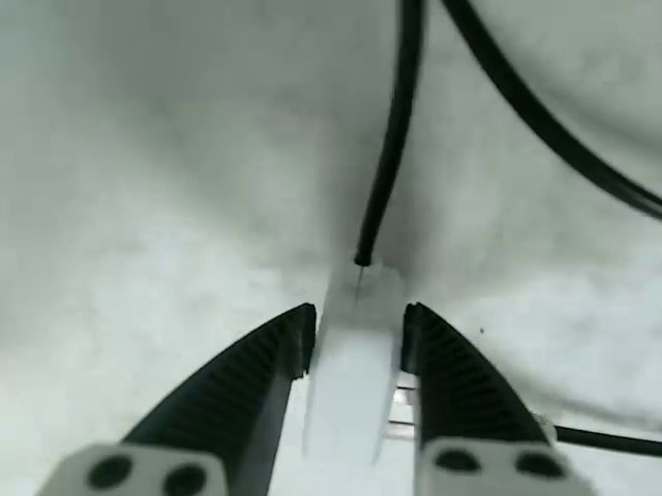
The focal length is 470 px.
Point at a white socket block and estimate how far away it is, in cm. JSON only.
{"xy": [355, 369], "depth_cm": 12.2}
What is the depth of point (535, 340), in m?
0.159
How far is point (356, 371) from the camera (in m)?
0.122
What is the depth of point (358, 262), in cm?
14.6
